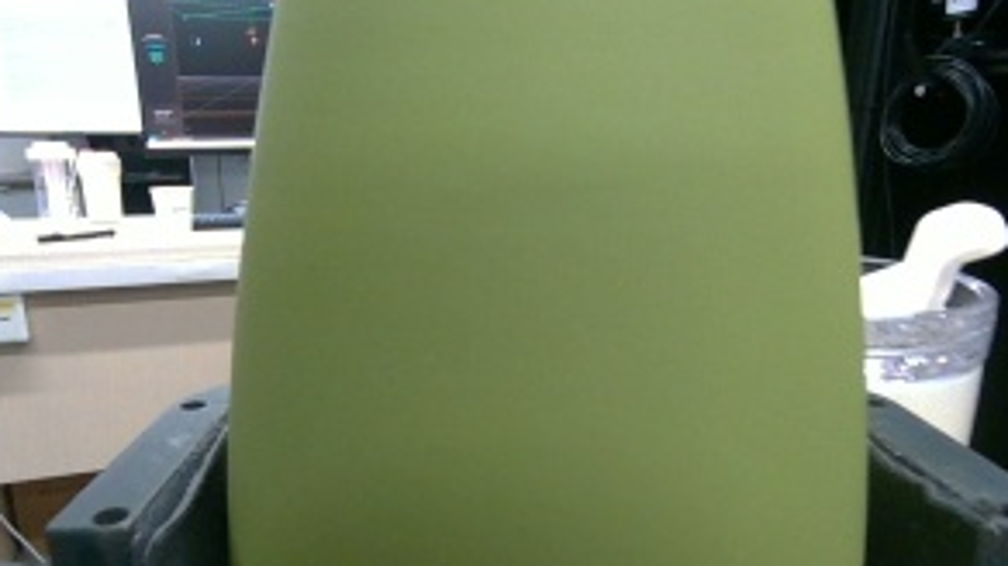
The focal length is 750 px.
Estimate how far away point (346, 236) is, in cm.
6.0
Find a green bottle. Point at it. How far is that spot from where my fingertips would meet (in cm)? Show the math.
Where the fingertips would meet: at (529, 419), depth: about 11.4 cm
Green bottle: at (550, 457), depth: about 6.0 cm
Forward = object depth - fingertip depth = 6.0 - 11.4 = -5.4 cm
Right of the fingertips: about -0.3 cm
Down from the fingertips: about 0.0 cm
Distance = sqrt(forward^2 + right^2 + down^2) = sqrt((-5.4)^2 + (-0.3)^2 + 0.0^2) = 5.4 cm
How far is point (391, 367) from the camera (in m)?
0.061
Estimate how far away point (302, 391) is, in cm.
6.3
